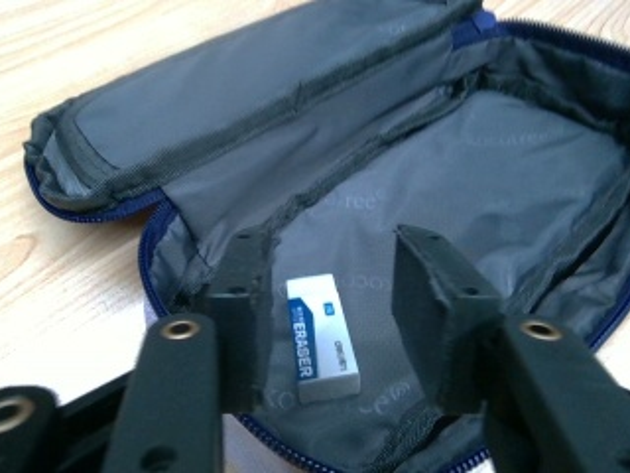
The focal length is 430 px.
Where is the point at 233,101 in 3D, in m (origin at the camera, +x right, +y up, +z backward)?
(-0.032, 0.052, -0.163)

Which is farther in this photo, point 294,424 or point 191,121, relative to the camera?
point 191,121

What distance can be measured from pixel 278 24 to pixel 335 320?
15.6cm

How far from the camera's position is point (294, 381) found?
14.0cm

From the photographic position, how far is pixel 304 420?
134 mm

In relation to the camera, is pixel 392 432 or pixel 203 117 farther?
pixel 203 117

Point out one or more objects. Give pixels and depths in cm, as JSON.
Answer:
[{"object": "eraser", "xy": [323, 336], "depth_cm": 13.6}]

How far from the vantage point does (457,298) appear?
7.4 centimetres

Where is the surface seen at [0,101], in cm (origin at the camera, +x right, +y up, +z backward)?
(-16.3, 7.0, -21.1)

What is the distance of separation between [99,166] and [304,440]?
11.8cm

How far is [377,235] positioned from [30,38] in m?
0.23

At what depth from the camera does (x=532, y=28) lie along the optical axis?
0.680ft

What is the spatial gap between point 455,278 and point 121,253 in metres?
0.14

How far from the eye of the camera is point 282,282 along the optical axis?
0.16m

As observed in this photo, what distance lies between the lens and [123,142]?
6.35 inches

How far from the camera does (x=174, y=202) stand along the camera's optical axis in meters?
0.15

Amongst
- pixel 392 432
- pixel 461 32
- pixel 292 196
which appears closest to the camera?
pixel 392 432

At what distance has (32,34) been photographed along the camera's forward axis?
240 mm
